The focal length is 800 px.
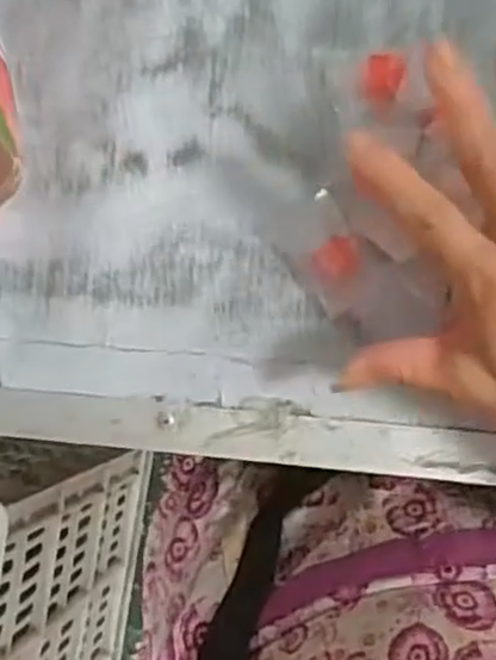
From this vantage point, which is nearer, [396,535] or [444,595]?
[444,595]

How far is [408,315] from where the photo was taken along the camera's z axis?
0.38m

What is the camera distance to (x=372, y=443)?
0.39 meters

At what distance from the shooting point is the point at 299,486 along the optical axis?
46.4 cm

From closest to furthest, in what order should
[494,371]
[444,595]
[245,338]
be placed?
[494,371], [444,595], [245,338]

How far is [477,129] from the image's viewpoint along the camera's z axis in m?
0.31

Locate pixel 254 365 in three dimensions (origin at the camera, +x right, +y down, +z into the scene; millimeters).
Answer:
(3, 18, 403)

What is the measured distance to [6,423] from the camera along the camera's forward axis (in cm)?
42.3

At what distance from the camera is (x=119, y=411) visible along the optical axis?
0.41 m

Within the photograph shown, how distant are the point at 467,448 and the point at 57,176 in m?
0.25

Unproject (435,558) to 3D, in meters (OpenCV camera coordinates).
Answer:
(0.089, 0.108, 0.381)

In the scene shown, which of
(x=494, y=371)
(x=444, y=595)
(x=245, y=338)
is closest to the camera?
(x=494, y=371)

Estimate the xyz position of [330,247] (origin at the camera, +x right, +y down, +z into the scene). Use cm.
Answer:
(4.1, -4.0, 38.9)

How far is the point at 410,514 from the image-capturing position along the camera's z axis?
0.41 metres

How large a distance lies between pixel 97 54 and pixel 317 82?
0.12 metres

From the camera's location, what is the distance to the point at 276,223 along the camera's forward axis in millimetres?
399

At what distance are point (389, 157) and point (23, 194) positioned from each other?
0.20 meters

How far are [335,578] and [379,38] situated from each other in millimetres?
269

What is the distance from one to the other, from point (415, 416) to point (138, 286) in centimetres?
15.4

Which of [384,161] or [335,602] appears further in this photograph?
[335,602]

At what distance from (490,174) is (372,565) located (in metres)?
0.20

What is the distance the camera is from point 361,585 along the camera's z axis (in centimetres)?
38.5

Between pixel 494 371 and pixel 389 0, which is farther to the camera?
pixel 389 0
